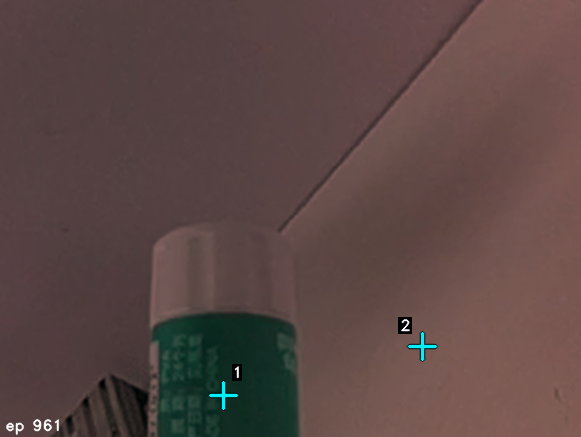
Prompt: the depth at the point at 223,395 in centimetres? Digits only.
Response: 9.1

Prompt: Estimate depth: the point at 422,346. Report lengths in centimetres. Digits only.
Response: 53.2

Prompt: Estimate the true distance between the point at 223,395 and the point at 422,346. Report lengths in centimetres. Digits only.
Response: 45.8

